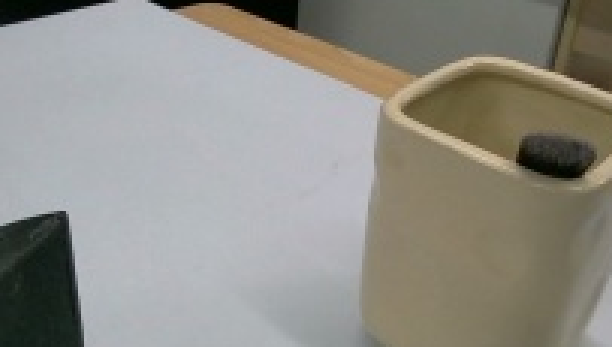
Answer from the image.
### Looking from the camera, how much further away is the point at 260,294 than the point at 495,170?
4.1 inches

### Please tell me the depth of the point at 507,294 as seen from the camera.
8.1 inches

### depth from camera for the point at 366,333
11.0 inches

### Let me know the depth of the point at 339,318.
11.3 inches

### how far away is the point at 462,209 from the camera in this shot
8.2 inches

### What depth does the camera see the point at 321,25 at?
75.4 inches

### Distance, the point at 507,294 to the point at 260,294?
5.0 inches

